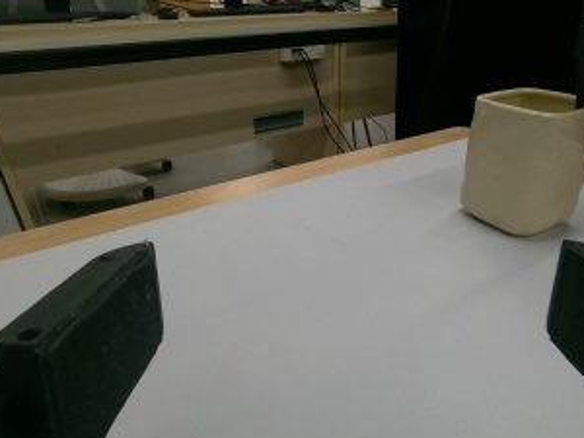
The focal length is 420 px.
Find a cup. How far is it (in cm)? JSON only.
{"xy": [532, 135], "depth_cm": 31.6}
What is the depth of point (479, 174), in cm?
36.4
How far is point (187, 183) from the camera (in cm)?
191.5
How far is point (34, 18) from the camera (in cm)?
130.9
